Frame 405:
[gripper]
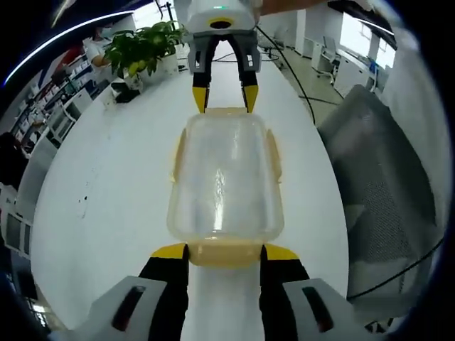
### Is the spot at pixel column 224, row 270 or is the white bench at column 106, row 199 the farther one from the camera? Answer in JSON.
{"estimate": "white bench at column 106, row 199"}

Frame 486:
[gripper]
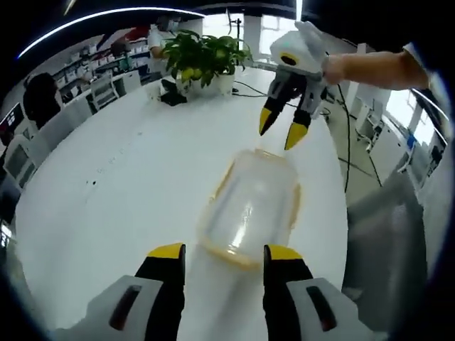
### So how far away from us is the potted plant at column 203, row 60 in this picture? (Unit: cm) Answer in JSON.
{"estimate_cm": 44.8}

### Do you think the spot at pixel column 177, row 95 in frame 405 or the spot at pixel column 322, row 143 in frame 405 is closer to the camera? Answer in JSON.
{"estimate": "spot at pixel column 322, row 143 in frame 405"}

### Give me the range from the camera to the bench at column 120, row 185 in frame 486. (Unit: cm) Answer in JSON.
{"estimate_cm": 27.8}

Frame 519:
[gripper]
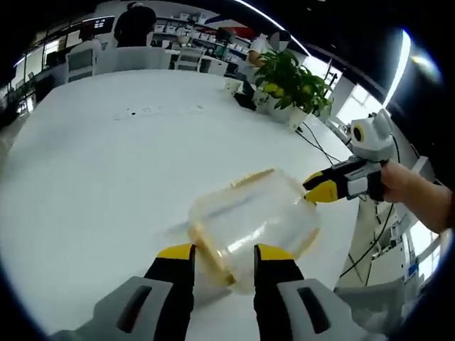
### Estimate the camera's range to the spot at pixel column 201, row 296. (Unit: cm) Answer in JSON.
{"estimate_cm": 13.3}

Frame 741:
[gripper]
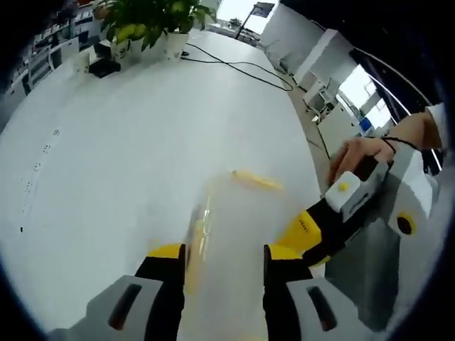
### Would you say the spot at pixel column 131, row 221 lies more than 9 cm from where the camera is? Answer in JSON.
{"estimate": true}

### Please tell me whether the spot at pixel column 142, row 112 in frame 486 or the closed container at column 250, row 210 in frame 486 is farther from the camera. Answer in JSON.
{"estimate": "spot at pixel column 142, row 112 in frame 486"}

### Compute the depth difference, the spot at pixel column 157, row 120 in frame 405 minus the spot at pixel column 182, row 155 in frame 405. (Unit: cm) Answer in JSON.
{"estimate_cm": 20.5}

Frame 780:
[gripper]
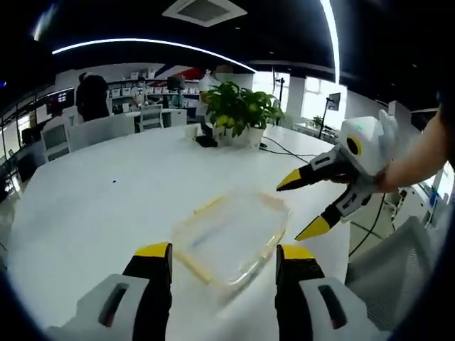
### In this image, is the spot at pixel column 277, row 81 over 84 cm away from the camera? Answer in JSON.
{"estimate": true}

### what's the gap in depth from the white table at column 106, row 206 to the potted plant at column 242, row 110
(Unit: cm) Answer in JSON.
{"estimate_cm": 35.0}

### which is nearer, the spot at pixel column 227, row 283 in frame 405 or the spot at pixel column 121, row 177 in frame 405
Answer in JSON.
{"estimate": "spot at pixel column 227, row 283 in frame 405"}

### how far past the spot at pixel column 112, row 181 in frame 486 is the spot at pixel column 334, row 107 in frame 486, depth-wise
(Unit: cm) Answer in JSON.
{"estimate_cm": 276.2}

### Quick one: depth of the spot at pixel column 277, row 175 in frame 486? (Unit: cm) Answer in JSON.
{"estimate_cm": 31.6}

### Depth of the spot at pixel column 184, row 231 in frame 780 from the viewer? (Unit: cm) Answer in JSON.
{"estimate_cm": 25.2}

